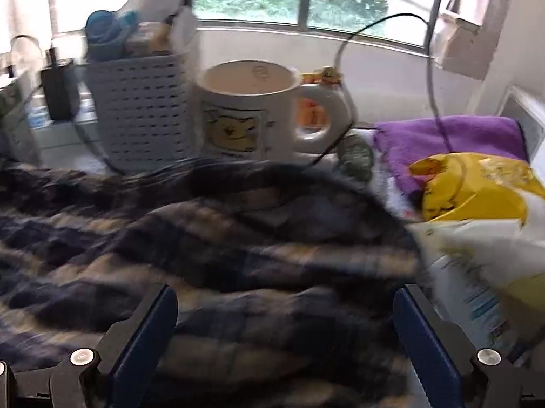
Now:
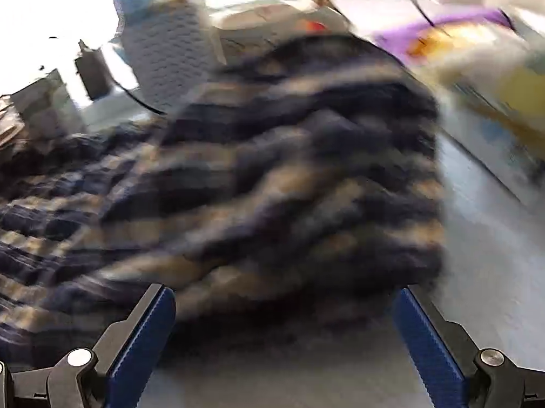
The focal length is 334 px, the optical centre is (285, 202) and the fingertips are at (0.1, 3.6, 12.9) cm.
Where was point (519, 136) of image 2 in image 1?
[507, 313]
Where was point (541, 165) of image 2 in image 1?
[520, 349]
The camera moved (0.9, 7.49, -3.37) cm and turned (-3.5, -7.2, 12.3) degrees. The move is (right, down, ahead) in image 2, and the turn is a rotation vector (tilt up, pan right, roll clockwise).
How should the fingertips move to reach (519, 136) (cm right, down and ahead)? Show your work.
Match in image 1: (507, 313)
Lens distortion: too large to triangulate
Depth by eye ≈ 18.7 cm
Right of the camera ≈ 16.3 cm
Down from the camera ≈ -4.6 cm
From the fingertips = (right, down, depth) − fingertips = (16.3, -4.6, 18.7) − (0.1, 3.6, 12.9) = (16.2, -8.2, 5.8) cm
Is that point where the fingertips would close? no
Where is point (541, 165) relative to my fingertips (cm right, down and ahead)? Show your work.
Match in image 1: (520, 349)
Lens distortion: too large to triangulate
Depth by eye ≈ 18.2 cm
Right of the camera ≈ 17.9 cm
Down from the camera ≈ -2.6 cm
From the fingertips = (right, down, depth) − fingertips = (17.9, -2.6, 18.2) − (0.1, 3.6, 12.9) = (17.8, -6.2, 5.3) cm
Is that point where the fingertips would close? no
